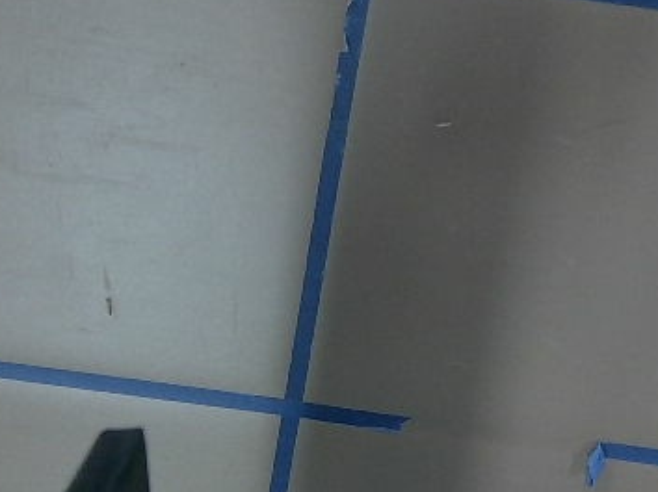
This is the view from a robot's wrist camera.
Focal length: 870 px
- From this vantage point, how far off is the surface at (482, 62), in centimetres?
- around 41.3 cm
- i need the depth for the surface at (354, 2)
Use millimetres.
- around 404 mm
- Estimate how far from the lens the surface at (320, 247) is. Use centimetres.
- around 43.9 cm
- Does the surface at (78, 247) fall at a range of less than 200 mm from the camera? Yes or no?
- no
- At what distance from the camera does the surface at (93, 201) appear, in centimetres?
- around 43.2 cm
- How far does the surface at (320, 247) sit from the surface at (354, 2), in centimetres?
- around 12.1 cm
